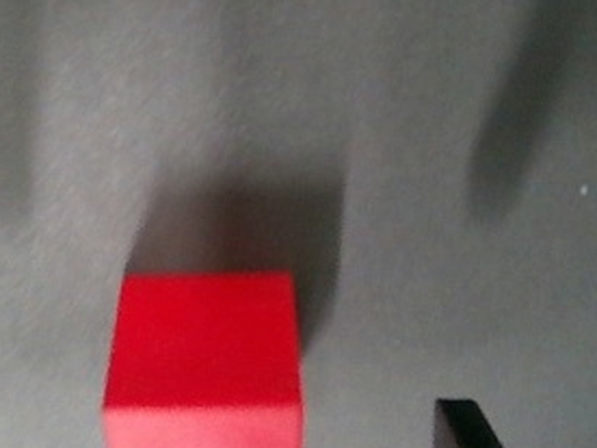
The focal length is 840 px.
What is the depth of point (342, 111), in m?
0.150
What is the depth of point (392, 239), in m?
0.165
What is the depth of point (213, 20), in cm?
14.1
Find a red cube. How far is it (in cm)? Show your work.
Pixel: (204, 381)
Opposite edges: (104, 401), (301, 401)
Size in the image = 301 - 104 = 197 px
True size ≈ 3.3 cm
Distance from the camera = focal length · true size / size in the image = 840 · 3.3 / 197 = 14.1 cm
